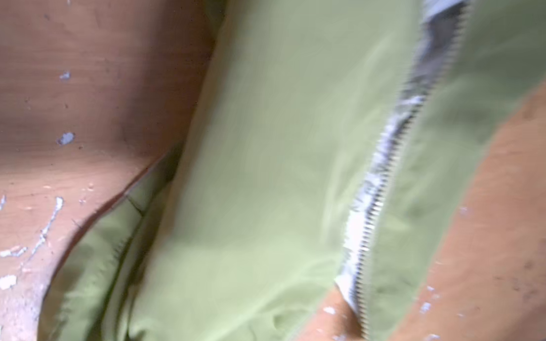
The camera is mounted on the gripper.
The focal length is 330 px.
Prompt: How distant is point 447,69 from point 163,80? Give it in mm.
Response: 160 millimeters.

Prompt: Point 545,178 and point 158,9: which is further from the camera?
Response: Point 545,178.

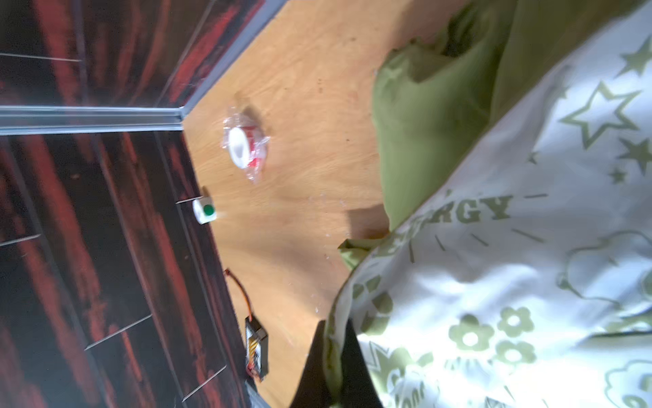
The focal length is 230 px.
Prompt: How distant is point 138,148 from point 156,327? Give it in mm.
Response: 404 millimeters.

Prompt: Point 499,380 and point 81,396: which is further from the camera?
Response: Point 81,396.

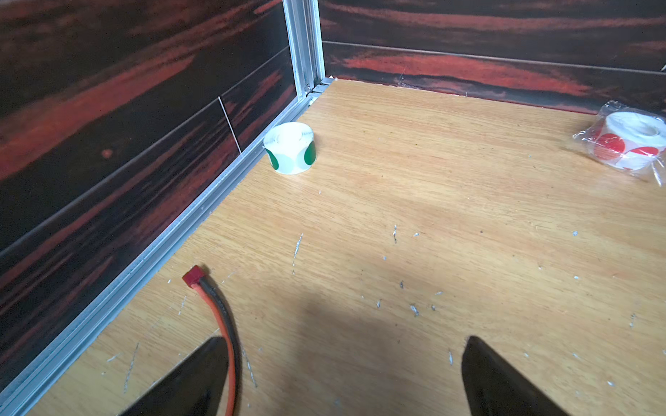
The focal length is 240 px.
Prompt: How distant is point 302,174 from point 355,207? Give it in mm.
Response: 75 millimeters.

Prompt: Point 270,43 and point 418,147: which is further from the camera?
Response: Point 270,43.

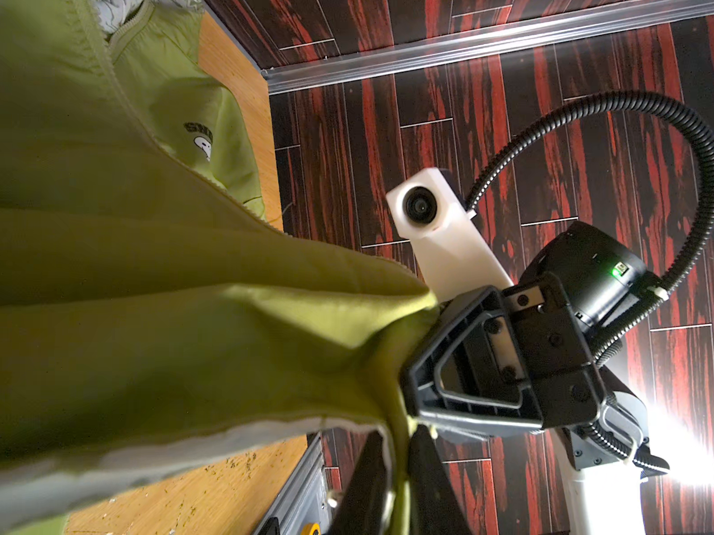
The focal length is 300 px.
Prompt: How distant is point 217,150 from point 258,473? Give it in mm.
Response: 416 millimeters.

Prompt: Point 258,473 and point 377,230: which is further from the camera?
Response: Point 377,230.

